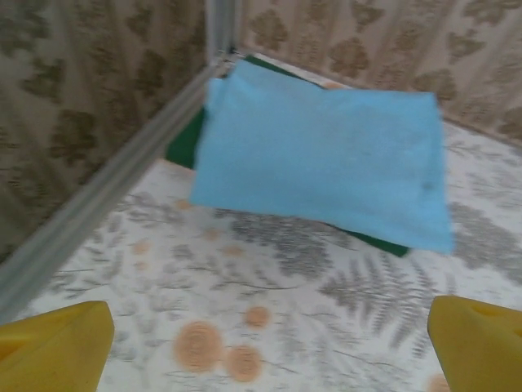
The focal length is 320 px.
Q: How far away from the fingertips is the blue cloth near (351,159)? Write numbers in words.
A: twenty-six centimetres
